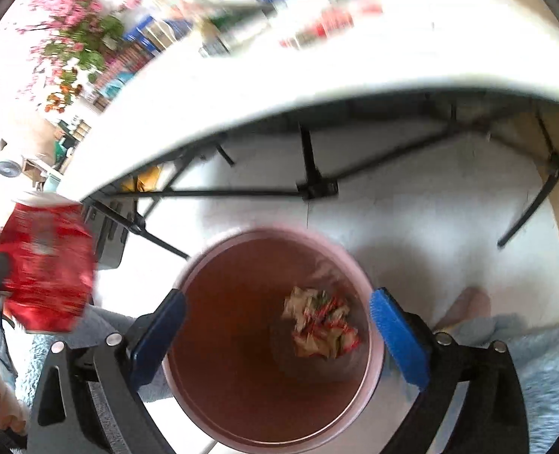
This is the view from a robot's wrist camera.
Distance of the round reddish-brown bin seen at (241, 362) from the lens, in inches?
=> About 13.2 inches.
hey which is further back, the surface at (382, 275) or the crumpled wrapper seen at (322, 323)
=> The surface at (382, 275).
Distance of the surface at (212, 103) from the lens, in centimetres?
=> About 11.9 centimetres.
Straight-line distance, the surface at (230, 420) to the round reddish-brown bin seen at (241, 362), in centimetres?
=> About 13.7 centimetres.
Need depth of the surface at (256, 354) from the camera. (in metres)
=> About 0.375 metres.
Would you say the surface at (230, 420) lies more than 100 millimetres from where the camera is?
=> Yes.
